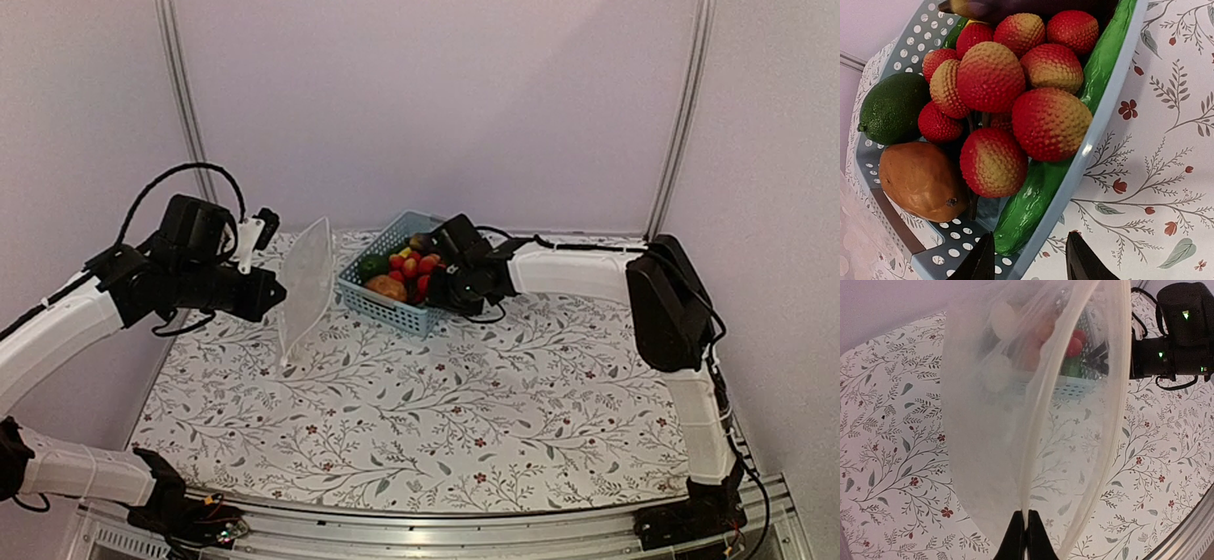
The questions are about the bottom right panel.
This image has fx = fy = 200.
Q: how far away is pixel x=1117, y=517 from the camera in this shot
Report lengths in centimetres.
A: 30.0 centimetres from the camera.
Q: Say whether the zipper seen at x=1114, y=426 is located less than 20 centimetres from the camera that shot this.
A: Nope.
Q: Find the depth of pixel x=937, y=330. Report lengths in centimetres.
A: 41.5 centimetres from the camera.
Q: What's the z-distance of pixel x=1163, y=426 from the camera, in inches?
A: Looks like 15.2 inches.
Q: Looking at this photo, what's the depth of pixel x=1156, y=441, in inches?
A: Depth: 14.5 inches.
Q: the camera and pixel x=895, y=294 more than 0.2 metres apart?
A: Yep.
